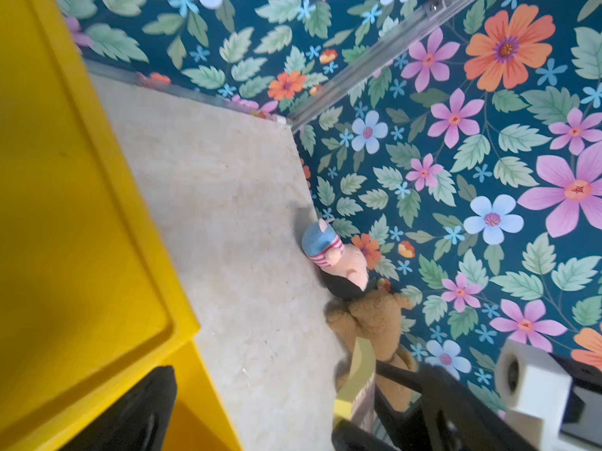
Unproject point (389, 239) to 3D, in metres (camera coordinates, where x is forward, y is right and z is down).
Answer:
(0.627, 0.212, 0.032)

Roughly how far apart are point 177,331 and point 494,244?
56.9 cm

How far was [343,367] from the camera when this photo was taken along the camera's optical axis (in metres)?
0.576

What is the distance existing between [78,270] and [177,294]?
0.043m

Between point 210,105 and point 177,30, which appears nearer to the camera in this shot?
point 177,30

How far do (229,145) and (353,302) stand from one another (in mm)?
410

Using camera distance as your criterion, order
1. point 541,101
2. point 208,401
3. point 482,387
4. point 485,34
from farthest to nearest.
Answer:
1. point 482,387
2. point 485,34
3. point 541,101
4. point 208,401

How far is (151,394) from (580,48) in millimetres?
635

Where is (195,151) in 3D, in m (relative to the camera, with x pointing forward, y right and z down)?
(0.454, -0.182, -0.119)

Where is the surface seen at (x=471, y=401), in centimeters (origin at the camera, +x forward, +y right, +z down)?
(7.1, 4.7, 4.6)

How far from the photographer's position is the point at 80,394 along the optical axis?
104 millimetres

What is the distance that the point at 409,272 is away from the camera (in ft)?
1.998

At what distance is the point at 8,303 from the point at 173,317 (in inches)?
2.35

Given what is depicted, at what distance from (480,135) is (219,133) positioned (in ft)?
1.608

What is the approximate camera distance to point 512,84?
1.472 feet

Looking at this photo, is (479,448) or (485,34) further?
(485,34)

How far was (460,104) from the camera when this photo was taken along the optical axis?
499 mm

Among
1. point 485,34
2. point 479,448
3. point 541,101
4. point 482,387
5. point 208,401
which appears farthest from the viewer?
point 482,387

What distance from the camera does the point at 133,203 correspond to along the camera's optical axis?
5.33 inches

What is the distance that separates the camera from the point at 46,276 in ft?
0.353

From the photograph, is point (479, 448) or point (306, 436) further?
point (306, 436)

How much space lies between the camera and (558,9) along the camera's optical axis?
40.1 centimetres

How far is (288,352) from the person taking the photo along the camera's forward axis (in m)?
0.474
